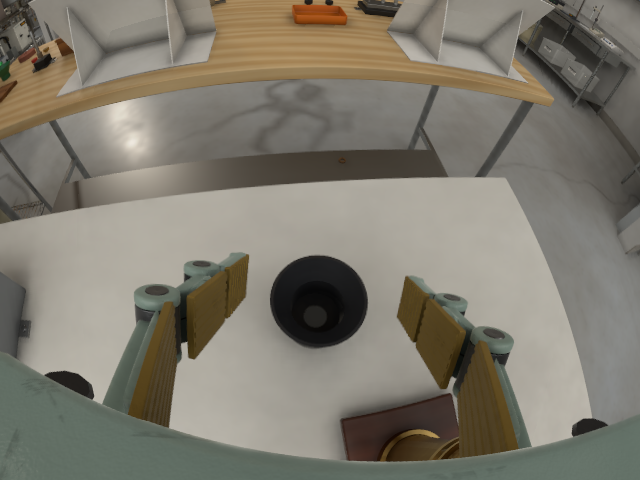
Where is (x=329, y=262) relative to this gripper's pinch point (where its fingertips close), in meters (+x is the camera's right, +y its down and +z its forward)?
(0.006, -0.015, 0.090)

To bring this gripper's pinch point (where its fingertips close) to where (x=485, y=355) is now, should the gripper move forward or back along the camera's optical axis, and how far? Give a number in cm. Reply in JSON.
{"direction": "back", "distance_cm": 9.6}

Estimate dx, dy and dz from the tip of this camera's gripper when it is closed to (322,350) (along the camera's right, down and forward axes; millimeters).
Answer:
(-1, 79, 113)

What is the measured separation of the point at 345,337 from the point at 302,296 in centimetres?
8.6

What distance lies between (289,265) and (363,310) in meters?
0.078

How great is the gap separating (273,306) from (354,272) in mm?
80

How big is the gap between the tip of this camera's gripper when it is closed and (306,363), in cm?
14.0

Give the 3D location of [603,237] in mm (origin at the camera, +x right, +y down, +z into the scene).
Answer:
(2037, -18, 1564)

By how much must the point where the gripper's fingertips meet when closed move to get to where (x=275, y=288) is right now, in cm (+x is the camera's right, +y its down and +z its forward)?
(-4.2, 0.6, 7.1)

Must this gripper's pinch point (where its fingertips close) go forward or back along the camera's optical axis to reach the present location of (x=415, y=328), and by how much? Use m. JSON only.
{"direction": "back", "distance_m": 0.020}

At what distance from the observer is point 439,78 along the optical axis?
25.32 inches

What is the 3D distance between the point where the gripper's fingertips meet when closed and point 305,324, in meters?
0.123

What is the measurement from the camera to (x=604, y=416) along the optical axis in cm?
95.8

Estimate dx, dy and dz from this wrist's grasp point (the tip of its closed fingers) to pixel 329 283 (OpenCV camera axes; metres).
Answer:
(0.006, 0.005, 0.098)

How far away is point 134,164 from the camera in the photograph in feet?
4.949

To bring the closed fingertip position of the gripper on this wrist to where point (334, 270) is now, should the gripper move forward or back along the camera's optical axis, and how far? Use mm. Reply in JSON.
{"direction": "forward", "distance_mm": 92}

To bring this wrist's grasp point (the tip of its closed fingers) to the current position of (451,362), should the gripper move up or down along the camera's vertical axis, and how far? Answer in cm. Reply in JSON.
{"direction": "down", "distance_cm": 2.0}

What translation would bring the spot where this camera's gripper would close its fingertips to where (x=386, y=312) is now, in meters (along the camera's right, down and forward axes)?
(0.072, 0.045, 0.140)

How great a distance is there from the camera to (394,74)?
628 millimetres

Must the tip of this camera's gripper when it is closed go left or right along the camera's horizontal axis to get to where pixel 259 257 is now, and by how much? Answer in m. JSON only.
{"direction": "left", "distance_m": 0.074}
